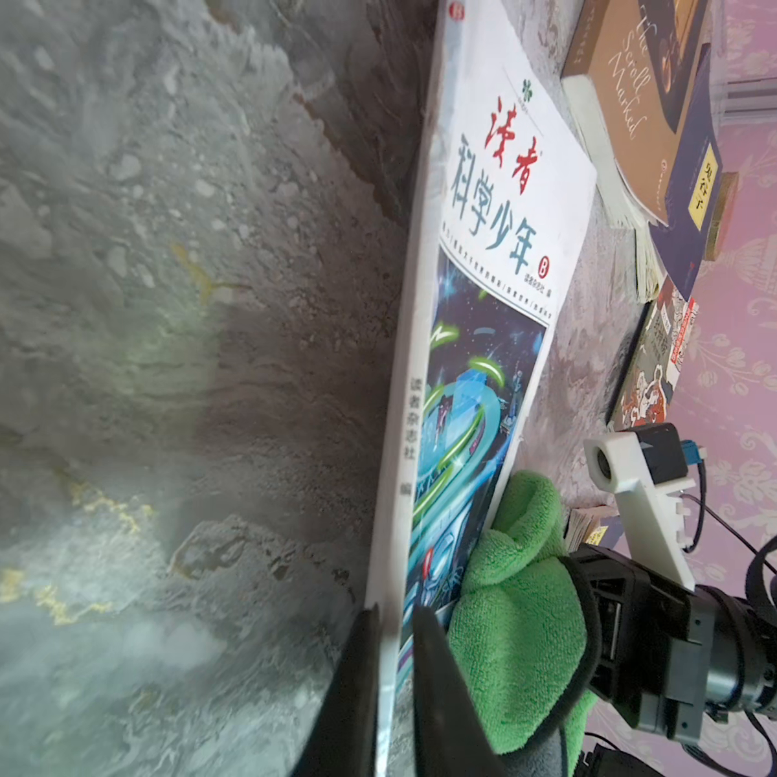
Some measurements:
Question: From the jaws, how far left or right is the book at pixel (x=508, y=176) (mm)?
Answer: Right by 48 mm

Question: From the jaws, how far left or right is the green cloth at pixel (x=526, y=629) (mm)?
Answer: Right by 66 mm

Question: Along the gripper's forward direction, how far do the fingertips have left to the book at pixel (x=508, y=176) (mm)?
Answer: Approx. 143 mm

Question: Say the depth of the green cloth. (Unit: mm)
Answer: Approx. 226 mm

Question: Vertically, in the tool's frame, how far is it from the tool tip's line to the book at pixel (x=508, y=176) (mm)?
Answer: Up by 77 mm

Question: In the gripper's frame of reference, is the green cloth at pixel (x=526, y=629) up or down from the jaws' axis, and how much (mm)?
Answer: Down by 121 mm

